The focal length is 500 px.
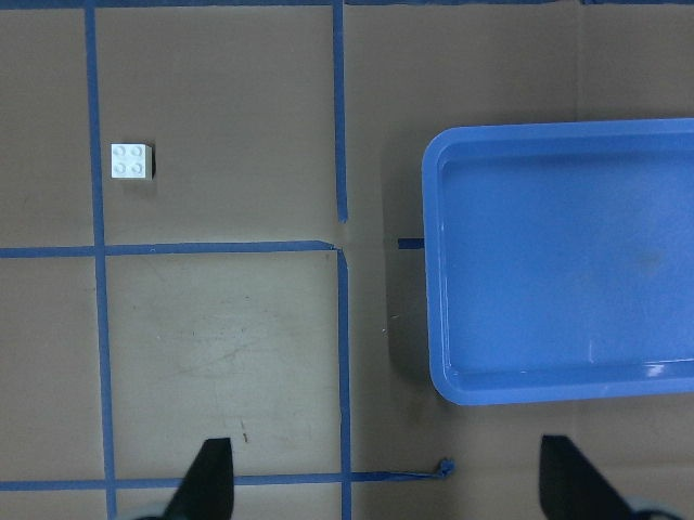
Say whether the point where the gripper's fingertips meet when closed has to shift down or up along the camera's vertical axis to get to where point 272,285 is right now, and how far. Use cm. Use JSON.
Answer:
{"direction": "up", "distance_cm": 3.4}

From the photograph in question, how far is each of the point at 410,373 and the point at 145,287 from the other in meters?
0.281

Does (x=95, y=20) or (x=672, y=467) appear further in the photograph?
(x=672, y=467)

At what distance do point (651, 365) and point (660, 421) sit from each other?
0.063 m

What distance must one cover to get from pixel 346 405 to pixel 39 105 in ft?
1.397

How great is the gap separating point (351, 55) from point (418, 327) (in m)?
0.279

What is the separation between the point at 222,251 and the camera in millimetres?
504

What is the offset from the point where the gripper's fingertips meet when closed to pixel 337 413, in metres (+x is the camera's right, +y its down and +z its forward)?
(-0.025, 0.098, 0.355)

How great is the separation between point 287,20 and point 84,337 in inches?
14.77

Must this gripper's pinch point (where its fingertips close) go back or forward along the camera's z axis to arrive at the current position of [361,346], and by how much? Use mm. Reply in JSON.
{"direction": "forward", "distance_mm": 352}

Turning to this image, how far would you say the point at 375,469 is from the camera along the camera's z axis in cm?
51.9

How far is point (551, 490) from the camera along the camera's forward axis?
0.449ft

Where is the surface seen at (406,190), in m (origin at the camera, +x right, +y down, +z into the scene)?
(0.056, -0.072, 0.504)

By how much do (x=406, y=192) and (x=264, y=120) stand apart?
0.158 metres

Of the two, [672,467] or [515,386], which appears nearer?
[515,386]

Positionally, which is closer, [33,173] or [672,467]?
[33,173]

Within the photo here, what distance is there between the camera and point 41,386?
0.506 metres

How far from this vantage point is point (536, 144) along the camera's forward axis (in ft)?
1.605

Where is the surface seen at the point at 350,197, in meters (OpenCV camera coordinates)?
(0.001, -0.065, 0.504)

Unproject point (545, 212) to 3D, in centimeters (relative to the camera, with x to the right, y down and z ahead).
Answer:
(19.8, -5.0, 50.7)

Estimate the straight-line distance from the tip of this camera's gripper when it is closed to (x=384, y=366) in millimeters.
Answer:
358

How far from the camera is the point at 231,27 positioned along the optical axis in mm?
491

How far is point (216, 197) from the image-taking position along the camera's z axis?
0.501 meters

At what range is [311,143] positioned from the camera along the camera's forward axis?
1.640 feet

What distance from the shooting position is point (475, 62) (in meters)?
0.499
